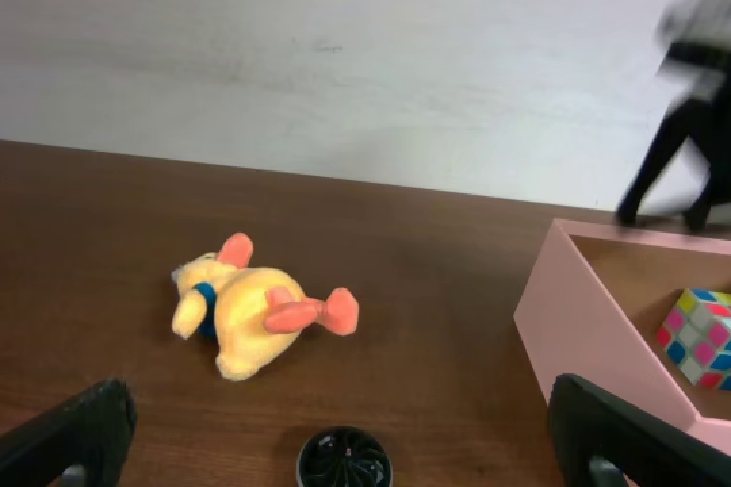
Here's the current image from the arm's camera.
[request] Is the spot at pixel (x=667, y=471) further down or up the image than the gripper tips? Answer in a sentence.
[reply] The spot at pixel (x=667, y=471) is further down in the image.
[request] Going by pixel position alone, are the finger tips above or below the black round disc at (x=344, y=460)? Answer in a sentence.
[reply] In the 2D image, the finger tips are above the black round disc at (x=344, y=460).
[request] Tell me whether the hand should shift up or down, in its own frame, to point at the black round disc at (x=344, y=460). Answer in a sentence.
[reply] For pointing at the black round disc at (x=344, y=460), the required vertical shift in gripper coordinates is down.
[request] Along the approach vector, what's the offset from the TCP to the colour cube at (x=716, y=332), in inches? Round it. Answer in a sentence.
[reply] Ignoring sideways offset, the colour cube at (x=716, y=332) is ahead of the fingertips along the approach axis by 8 in.
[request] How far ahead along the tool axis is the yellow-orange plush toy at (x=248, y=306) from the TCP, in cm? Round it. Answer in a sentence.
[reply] Looking down the gripper's axis, the fingertips are behind the yellow-orange plush toy at (x=248, y=306) by 18 cm.
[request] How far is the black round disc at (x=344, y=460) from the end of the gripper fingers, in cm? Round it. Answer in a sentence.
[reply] The distance from the fingertips to the black round disc at (x=344, y=460) is 17 cm.
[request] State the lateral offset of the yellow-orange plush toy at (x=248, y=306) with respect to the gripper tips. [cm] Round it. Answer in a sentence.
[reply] The left-right offset of the yellow-orange plush toy at (x=248, y=306) with respect to the end effector is 6 cm to the left.
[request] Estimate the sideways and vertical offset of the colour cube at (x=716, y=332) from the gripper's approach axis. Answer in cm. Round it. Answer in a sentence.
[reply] Aligning the claw with the colour cube at (x=716, y=332) in the gripper's own frame takes 28 cm to the right and 13 cm down.
